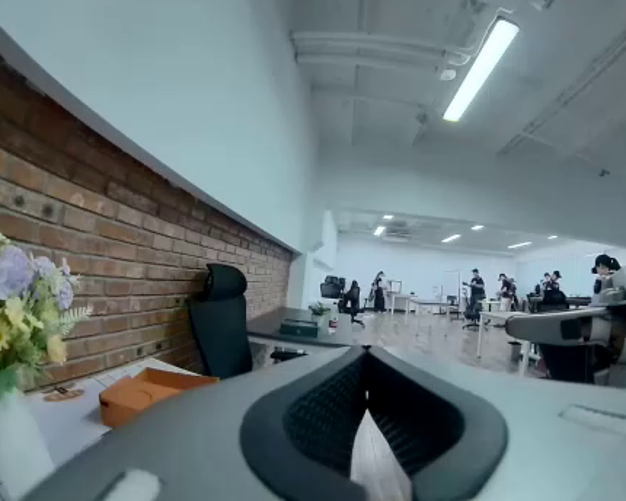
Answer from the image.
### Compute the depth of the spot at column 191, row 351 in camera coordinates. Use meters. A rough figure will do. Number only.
1.03

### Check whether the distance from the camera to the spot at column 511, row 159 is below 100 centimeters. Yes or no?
no

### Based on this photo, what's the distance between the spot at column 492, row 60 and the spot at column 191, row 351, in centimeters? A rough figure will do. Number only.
276

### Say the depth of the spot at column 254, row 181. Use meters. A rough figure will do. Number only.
1.28

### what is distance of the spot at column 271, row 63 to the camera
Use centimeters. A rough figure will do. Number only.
112

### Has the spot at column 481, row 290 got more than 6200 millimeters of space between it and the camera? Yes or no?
no

